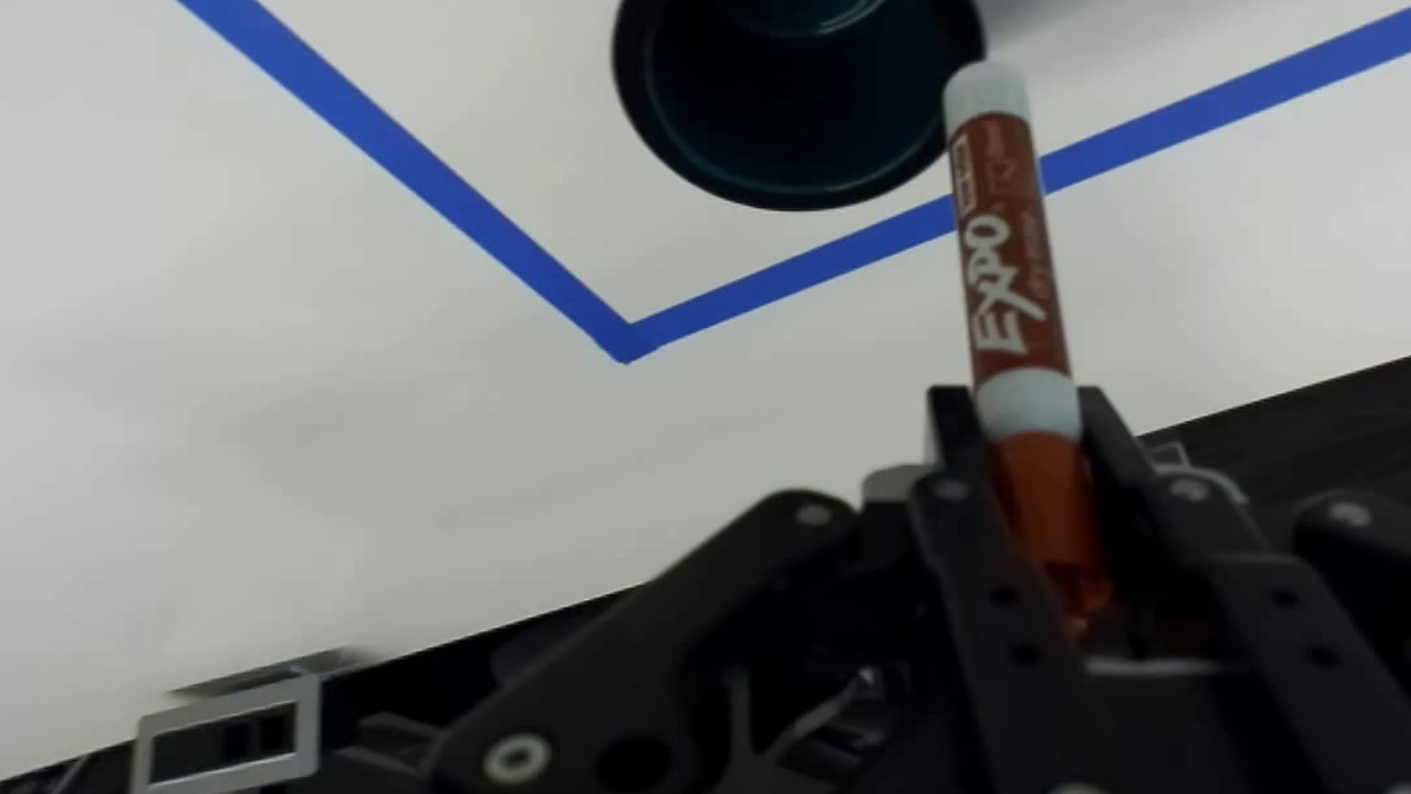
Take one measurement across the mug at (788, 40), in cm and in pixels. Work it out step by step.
True span: about 9.9 cm
Edges: (613, 40), (983, 40)
Span in pixels = 983 - 613 = 370 px
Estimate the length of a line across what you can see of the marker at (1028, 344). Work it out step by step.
True span: about 1.6 cm
Edges: (971, 355), (1063, 339)
Span in pixels = sqrt((1063 - 971)^2 + (355 - 339)^2) = 93 px
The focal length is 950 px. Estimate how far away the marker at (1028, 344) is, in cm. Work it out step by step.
Depth = focal length * true span / span in pixels = 950 * 1.6 / 93 = 16.3 cm
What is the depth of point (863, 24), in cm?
33.8
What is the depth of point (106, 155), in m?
0.39
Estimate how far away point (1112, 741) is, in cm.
7.6
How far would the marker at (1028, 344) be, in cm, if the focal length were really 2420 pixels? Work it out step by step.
Depth = focal length * true span / span in pixels = 2420 * 1.6 / 93 = 41.6 cm
